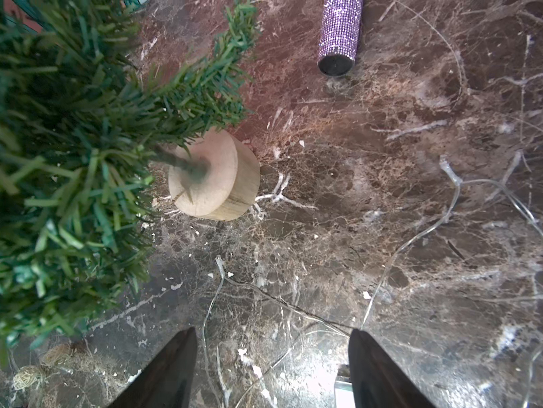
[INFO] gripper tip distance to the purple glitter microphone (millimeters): 257
